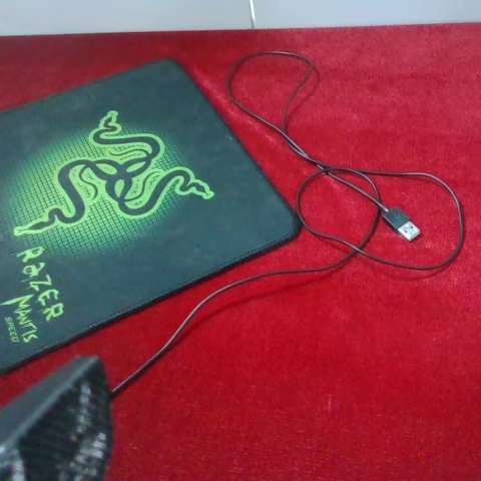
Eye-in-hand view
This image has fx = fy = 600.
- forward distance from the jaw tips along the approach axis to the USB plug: 335 mm
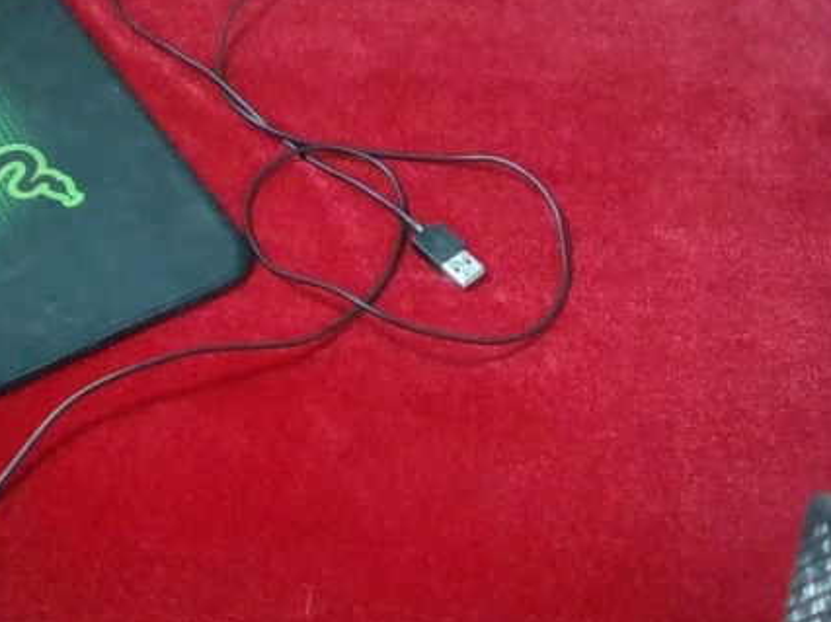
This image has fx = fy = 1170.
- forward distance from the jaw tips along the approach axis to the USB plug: 336 mm
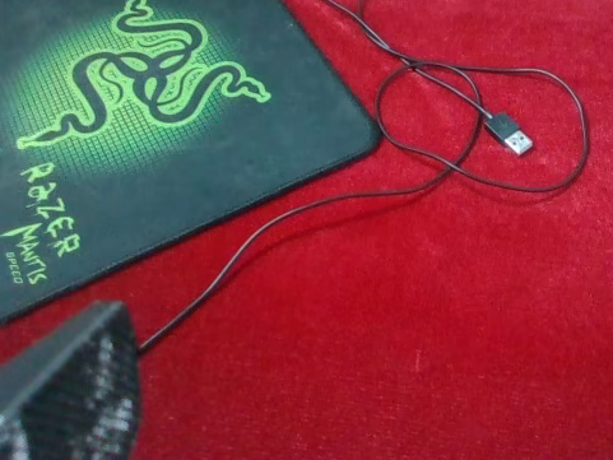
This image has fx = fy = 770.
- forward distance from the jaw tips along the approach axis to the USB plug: 336 mm
